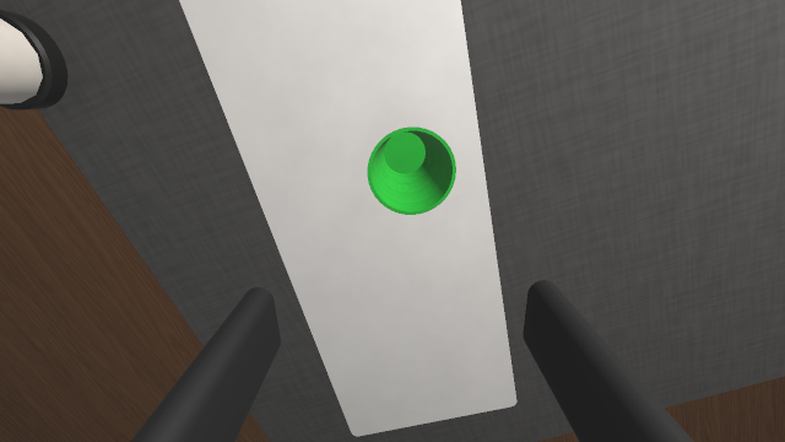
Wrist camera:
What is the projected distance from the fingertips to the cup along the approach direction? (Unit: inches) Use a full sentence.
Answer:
The axial distance from the jaws to the cup is 11.5 inches.
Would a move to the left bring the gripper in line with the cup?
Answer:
No
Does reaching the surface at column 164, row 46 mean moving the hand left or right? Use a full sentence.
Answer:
Relative to the gripper, the surface at column 164, row 46 is on the left.
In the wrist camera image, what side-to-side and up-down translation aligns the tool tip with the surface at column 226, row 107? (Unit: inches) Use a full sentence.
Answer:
The horizontal and vertical correction to target the surface at column 226, row 107 is 7.1 inches to the left and 2.2 inches up.
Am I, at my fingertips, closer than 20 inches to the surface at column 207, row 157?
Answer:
Yes
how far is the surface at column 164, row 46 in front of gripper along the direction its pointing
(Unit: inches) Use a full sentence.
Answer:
The forward distance from the fingertips along the gripper's axis to the surface at column 164, row 46 is 11.2 inches.
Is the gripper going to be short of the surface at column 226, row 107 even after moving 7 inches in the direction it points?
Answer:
Yes
